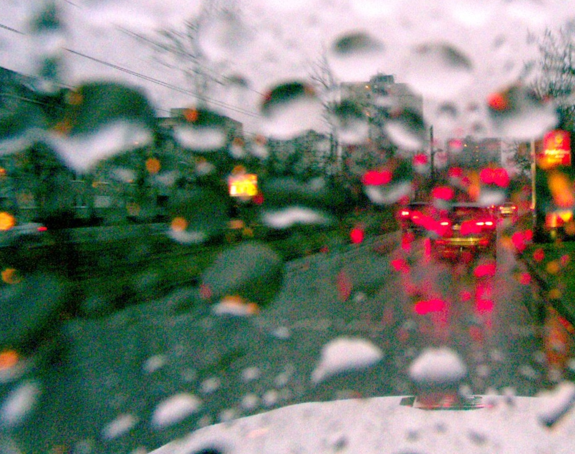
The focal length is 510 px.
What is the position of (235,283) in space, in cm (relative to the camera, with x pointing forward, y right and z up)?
(1099, -91, -111)

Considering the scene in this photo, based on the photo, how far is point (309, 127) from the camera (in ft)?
146

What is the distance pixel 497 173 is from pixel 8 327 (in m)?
10.1

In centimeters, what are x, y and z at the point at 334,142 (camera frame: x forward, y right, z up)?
(2280, 221, 375)

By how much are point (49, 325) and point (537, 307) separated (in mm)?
6980

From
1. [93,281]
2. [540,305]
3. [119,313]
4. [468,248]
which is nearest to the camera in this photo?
[540,305]

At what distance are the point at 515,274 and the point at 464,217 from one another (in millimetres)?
1964

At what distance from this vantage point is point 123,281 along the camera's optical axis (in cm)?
1113

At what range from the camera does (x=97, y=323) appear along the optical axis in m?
8.48

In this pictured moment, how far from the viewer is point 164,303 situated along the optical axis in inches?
384

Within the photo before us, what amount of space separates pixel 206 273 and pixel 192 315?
12.1 feet

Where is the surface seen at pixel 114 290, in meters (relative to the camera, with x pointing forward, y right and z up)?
(9.88, -2.73, -1.04)

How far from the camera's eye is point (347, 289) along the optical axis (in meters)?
9.58

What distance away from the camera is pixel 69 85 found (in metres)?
9.12

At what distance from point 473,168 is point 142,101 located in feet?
61.2

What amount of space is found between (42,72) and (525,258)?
1049 centimetres

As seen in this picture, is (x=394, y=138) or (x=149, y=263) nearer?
(x=149, y=263)

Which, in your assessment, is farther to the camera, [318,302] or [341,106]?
[341,106]

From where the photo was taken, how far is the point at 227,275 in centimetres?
1197

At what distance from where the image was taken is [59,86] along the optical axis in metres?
9.14

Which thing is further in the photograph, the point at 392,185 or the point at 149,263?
the point at 392,185

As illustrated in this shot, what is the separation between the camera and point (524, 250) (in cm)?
1409

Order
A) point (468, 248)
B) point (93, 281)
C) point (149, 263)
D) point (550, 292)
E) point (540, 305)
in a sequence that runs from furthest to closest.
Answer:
point (149, 263), point (468, 248), point (93, 281), point (550, 292), point (540, 305)
